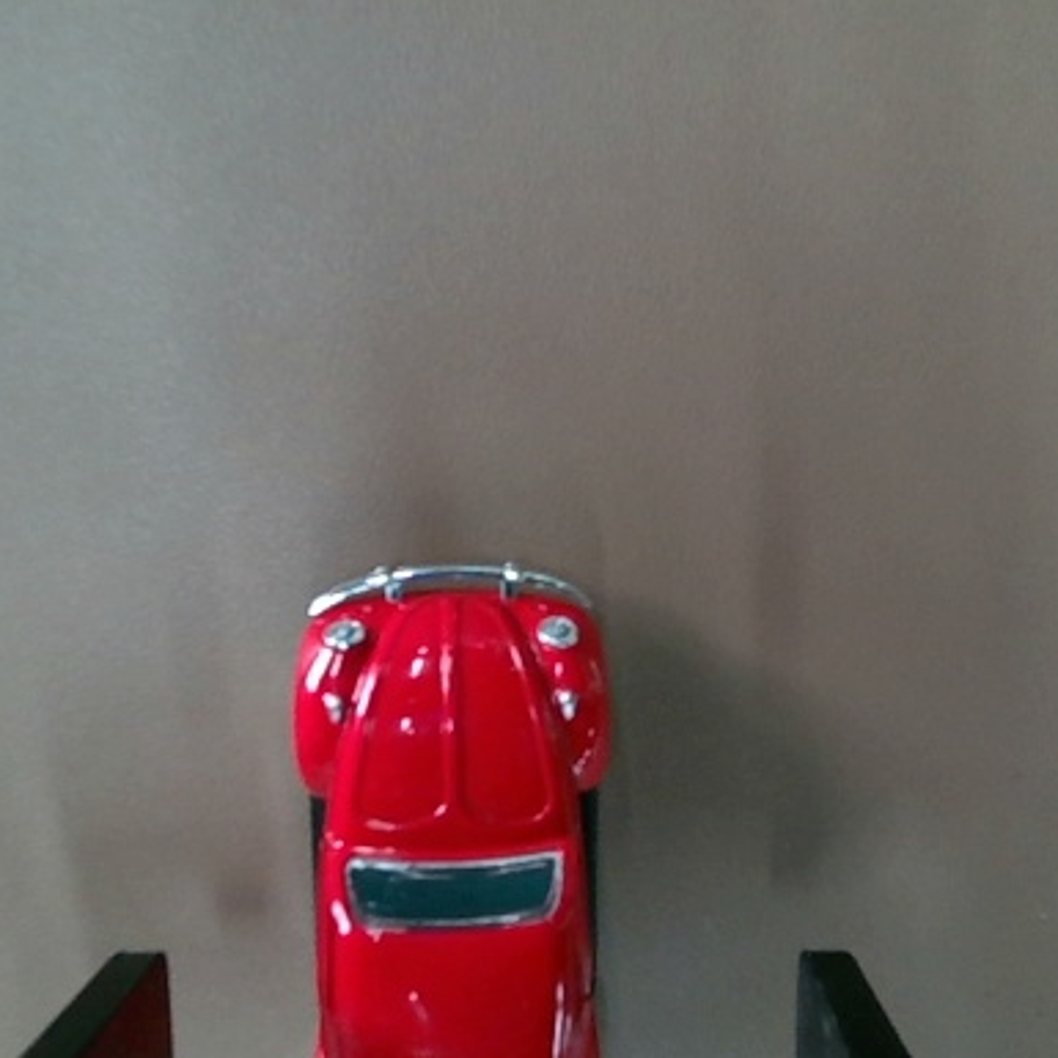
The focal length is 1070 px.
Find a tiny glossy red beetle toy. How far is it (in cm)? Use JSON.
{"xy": [454, 894], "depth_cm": 13.8}
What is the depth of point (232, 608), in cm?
16.3
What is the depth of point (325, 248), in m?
0.155
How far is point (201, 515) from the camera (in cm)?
16.0
